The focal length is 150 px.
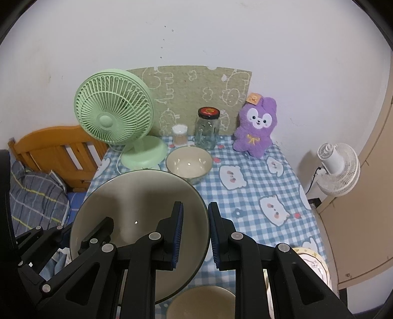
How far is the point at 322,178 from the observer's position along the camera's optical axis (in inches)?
23.04

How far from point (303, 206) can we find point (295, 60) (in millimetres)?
511

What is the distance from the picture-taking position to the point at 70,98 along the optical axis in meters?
0.430

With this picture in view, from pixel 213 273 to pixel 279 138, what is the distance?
61.7 cm

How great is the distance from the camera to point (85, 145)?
0.586 meters

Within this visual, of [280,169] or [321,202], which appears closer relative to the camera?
[280,169]

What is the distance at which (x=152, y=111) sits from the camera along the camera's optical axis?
330mm

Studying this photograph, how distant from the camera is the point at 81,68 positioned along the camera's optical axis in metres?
0.366

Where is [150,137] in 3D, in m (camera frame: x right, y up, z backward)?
(-0.175, 0.085, -0.567)

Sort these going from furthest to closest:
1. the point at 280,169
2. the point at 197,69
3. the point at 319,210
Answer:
the point at 319,210 → the point at 280,169 → the point at 197,69

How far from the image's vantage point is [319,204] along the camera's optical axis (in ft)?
3.621

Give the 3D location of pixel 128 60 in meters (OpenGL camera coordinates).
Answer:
(-0.218, 0.329, -0.391)

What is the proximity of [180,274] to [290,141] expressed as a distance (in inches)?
29.62

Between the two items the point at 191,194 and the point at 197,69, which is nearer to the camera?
the point at 191,194

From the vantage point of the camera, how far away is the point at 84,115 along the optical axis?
27.9 cm

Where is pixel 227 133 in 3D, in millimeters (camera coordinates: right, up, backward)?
(127, 106, -618)

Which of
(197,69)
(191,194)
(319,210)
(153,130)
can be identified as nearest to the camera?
(191,194)

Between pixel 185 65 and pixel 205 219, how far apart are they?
1.554 feet

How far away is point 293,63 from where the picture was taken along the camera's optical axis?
1.318ft

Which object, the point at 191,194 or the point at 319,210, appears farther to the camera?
the point at 319,210

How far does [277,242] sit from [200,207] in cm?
31.9

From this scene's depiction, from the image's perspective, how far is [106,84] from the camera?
9.77 inches
